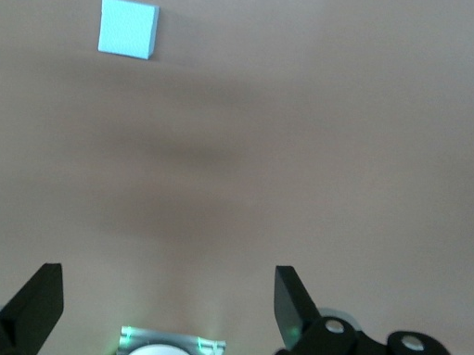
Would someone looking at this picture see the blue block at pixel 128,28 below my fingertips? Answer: No.
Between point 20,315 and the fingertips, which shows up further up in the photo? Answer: The fingertips.
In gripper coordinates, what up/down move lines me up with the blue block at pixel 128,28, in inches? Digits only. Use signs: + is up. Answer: 6
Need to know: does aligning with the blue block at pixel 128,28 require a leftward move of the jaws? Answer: Yes.
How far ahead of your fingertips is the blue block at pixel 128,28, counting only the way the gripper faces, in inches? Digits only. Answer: 10
